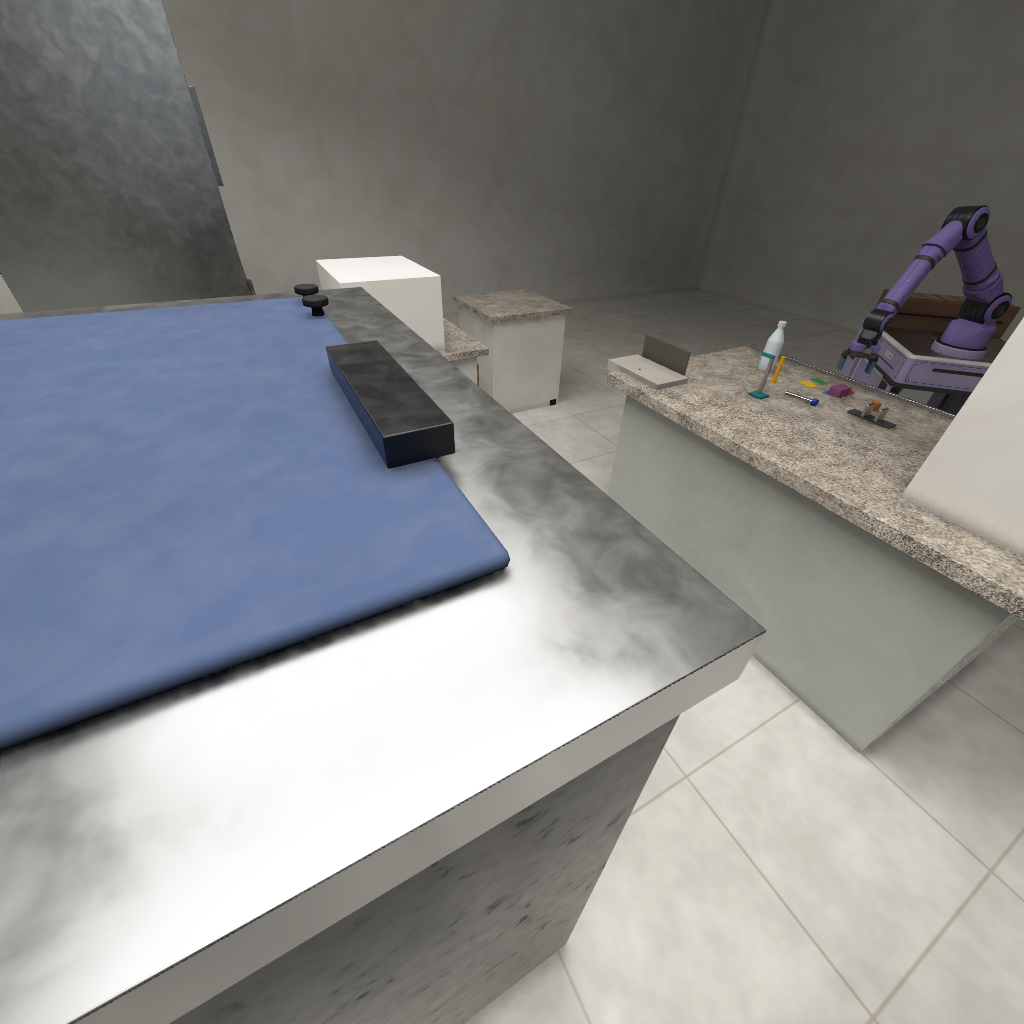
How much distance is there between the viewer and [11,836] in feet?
0.781

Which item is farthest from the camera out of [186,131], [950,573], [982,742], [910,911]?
[186,131]

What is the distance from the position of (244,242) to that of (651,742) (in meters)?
5.656

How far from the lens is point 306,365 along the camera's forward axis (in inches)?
28.82

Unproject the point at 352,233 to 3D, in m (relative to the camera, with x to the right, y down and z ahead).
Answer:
(-1.710, -2.985, 4.820)

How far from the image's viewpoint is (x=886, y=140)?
493.7 cm

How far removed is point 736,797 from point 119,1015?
1.668m

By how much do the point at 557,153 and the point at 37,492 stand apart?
21.529 feet

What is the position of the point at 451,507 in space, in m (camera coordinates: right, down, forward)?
(-0.059, -0.004, 0.442)

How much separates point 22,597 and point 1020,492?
5.892ft

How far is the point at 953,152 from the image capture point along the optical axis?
4.521m

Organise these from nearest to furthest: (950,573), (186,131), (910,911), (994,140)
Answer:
(950,573) < (910,911) < (186,131) < (994,140)

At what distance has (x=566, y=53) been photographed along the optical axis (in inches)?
190.56

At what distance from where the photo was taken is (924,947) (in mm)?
1167

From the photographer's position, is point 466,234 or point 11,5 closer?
point 11,5

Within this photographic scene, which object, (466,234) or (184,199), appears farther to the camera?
(466,234)

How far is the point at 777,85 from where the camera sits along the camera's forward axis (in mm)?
5702

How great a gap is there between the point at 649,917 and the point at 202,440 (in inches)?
60.25

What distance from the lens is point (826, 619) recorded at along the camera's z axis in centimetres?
152.6

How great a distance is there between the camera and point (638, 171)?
5936mm

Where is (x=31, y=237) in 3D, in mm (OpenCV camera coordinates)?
(-2098, -1199, 1964)

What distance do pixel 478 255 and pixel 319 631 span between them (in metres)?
6.166

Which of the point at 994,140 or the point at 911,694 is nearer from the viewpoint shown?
the point at 911,694
